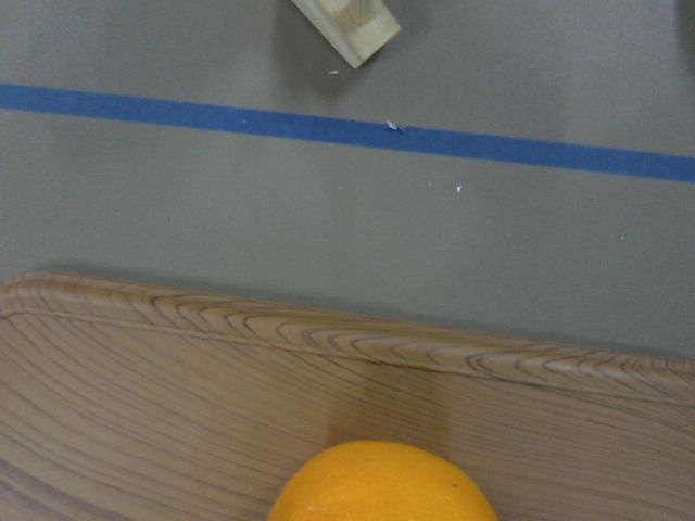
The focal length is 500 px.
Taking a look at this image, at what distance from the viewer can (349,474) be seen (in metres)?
0.14

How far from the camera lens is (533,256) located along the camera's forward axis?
0.20m

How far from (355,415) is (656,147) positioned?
0.16 m

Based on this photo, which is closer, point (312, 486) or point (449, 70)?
point (312, 486)

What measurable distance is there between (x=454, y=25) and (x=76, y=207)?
16.4cm

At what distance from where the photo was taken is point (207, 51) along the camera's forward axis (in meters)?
0.20

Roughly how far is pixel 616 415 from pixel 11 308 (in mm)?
220

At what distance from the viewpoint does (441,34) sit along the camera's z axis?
0.20 meters

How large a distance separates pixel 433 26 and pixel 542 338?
12.9cm

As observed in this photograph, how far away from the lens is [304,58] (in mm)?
197

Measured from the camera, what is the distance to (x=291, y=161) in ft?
0.64

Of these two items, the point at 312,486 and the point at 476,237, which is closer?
the point at 312,486

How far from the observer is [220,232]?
195mm

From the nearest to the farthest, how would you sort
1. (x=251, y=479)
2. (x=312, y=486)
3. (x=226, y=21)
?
(x=312, y=486)
(x=251, y=479)
(x=226, y=21)

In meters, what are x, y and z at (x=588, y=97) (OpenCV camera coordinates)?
(0.095, -0.065, 0.198)

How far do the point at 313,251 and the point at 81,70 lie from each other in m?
0.12

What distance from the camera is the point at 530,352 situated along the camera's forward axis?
184mm

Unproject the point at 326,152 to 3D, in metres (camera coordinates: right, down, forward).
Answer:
(-0.008, -0.043, 0.196)

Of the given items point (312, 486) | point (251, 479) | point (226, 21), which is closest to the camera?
point (312, 486)

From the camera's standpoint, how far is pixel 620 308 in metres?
0.20

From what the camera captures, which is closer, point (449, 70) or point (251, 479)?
point (251, 479)

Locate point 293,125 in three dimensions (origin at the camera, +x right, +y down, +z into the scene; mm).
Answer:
(-21, -54, 196)

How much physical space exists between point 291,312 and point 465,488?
8.4cm
